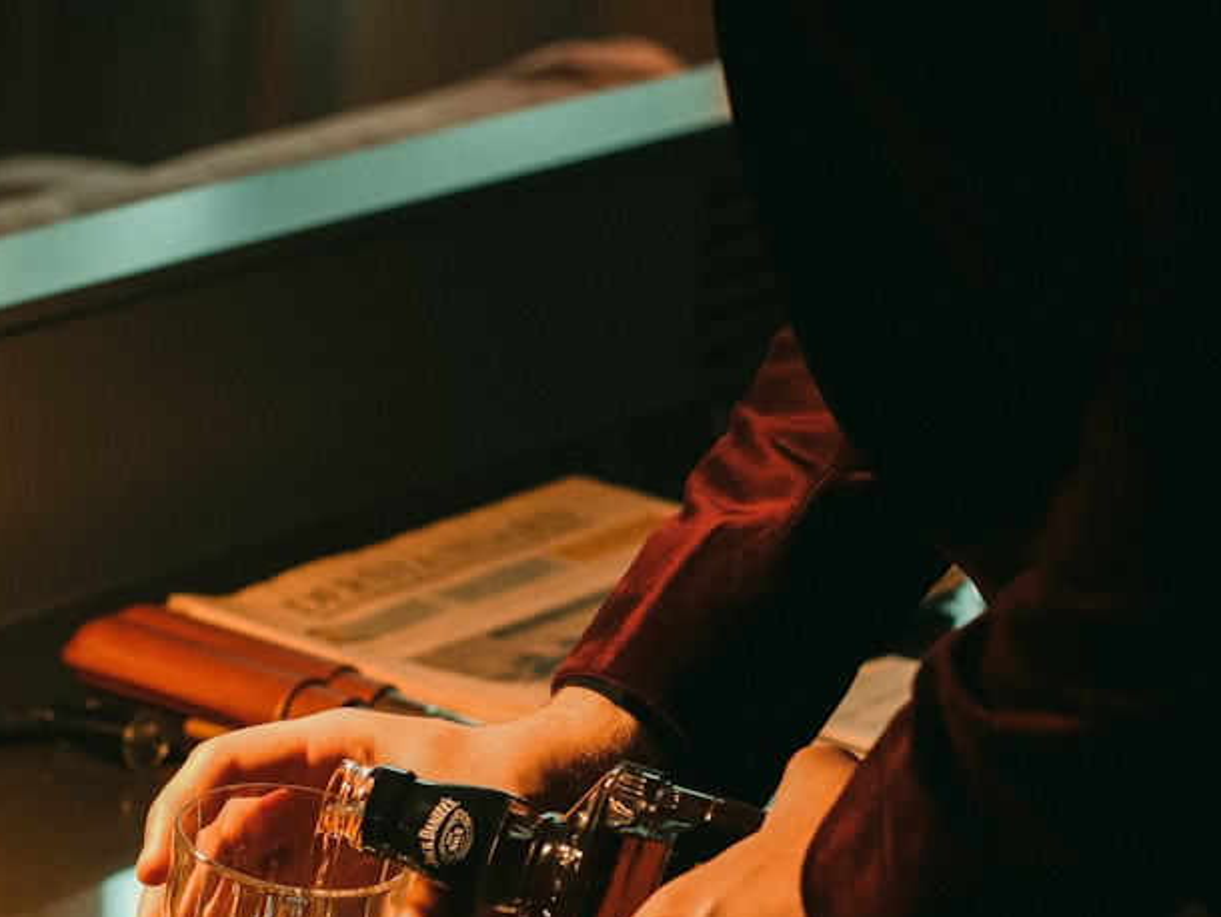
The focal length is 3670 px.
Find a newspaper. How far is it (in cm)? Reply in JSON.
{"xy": [459, 595], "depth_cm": 188.0}
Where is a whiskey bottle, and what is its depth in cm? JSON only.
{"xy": [539, 845], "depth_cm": 132.6}
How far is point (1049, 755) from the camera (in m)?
1.186
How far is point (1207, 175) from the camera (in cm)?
115.3
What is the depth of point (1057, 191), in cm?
121.2
